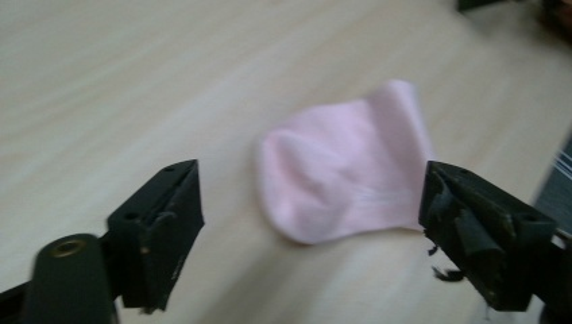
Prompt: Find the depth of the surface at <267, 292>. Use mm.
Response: The distance between the lens and the surface at <267, 292> is 155 mm.

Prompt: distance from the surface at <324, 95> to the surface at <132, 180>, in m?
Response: A straight line from the surface at <324, 95> to the surface at <132, 180> would be 0.139 m long.

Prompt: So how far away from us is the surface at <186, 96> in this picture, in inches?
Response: The camera sees the surface at <186, 96> at a depth of 7.7 in.

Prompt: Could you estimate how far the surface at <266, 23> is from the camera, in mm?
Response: From the viewpoint of this photo, the surface at <266, 23> is 235 mm away.

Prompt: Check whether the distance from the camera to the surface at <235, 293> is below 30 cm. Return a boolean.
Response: true

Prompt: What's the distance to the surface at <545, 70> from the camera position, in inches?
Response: From where the picture was taken, the surface at <545, 70> is about 10.4 in away.

